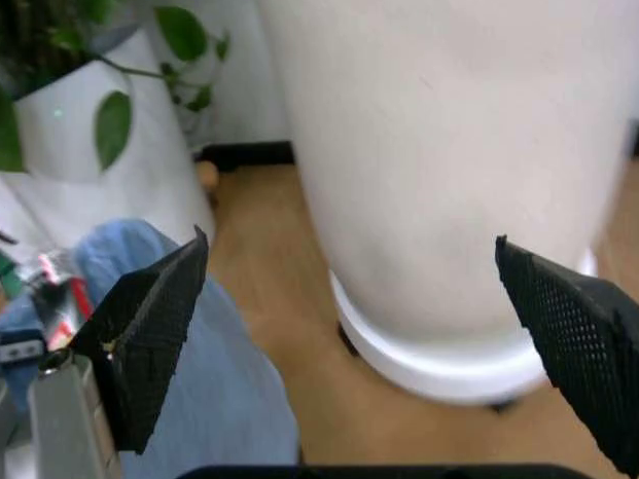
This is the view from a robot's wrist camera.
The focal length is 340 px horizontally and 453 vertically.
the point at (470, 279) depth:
34 cm
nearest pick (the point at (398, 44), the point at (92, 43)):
The point at (398, 44)
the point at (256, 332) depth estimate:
69 cm
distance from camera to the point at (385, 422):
52 cm
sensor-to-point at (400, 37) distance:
25 cm
